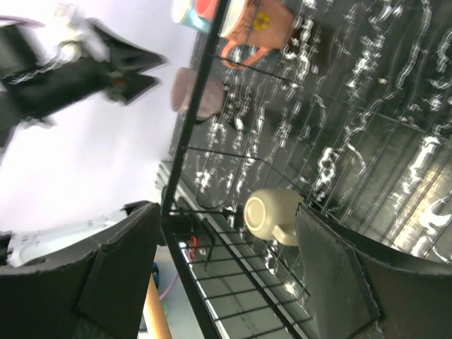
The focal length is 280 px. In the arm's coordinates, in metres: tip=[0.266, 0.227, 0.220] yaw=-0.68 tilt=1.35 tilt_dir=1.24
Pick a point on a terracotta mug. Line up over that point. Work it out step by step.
Terracotta mug: pixel (263, 24)
Spot straight below the gripper: (411, 225)
Error right in the image ≈ -0.105 m
Error up in the image ≈ 0.281 m
Image right, in the arm's axes = (cos(yaw), sin(yaw)) = (cos(-0.68), sin(-0.68)) = (0.778, -0.629)
Image up, in the arm's axes = (-sin(yaw), cos(yaw)) = (0.629, 0.778)
Move = error right · image right + error up · image up = -0.105 · (0.778, -0.629) + 0.281 · (0.629, 0.778) = (0.095, 0.285) m
Target = tip + move = (0.266, 0.227) + (0.095, 0.285) = (0.361, 0.512) m
Distance to move = √(0.095² + 0.285²) = 0.300 m
Lined up before the move (within 0.02 m)? 0.300 ≥ 0.02, so no
